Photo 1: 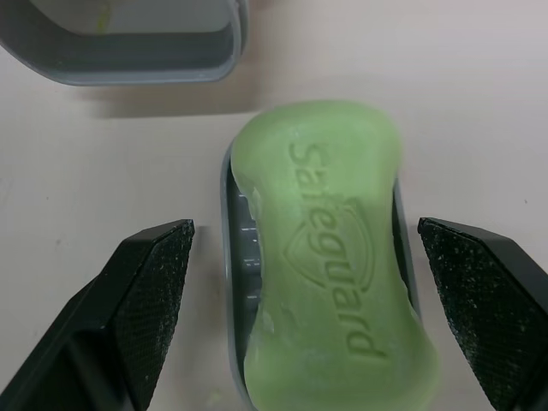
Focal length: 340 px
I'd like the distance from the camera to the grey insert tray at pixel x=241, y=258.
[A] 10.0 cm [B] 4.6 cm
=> [A]
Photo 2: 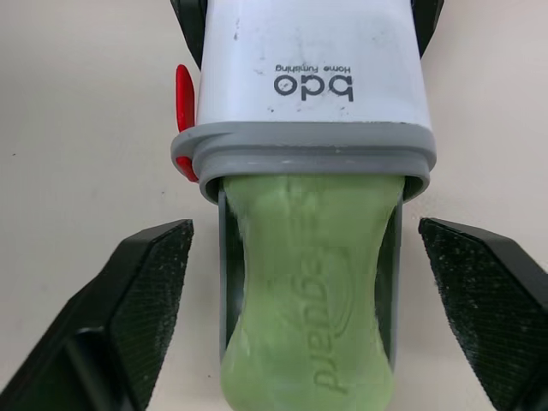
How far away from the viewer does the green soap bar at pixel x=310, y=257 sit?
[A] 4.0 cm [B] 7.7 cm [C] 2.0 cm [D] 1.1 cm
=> [B]
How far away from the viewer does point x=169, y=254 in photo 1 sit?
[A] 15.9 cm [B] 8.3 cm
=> [B]
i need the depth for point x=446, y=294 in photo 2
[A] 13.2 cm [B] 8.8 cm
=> [B]
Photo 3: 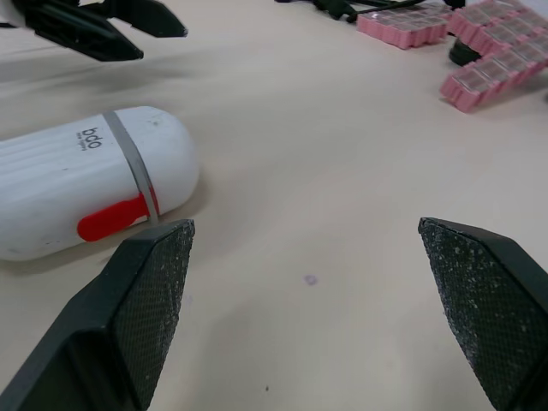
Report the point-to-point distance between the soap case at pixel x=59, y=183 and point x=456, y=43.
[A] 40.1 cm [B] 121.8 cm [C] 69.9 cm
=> [A]
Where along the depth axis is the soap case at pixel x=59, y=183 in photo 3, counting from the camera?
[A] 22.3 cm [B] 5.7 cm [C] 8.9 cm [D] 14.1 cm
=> [D]
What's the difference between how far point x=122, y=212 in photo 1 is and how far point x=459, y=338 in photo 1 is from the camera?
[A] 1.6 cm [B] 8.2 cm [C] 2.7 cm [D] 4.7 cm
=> [C]
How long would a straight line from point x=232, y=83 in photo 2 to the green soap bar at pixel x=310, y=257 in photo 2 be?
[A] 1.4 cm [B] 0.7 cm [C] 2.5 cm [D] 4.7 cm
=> [D]
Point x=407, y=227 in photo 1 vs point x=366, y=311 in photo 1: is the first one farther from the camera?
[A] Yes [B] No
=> [A]
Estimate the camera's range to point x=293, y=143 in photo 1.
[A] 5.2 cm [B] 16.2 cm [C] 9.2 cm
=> [C]
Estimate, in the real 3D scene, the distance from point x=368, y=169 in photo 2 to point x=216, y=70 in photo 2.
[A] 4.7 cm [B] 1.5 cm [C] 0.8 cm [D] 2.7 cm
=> [A]
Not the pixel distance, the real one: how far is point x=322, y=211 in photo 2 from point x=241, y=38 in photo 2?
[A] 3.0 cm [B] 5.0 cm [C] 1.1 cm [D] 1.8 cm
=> [B]
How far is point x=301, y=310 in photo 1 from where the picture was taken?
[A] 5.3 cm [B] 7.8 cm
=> [B]
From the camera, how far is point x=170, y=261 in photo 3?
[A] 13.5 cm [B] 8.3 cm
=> [B]
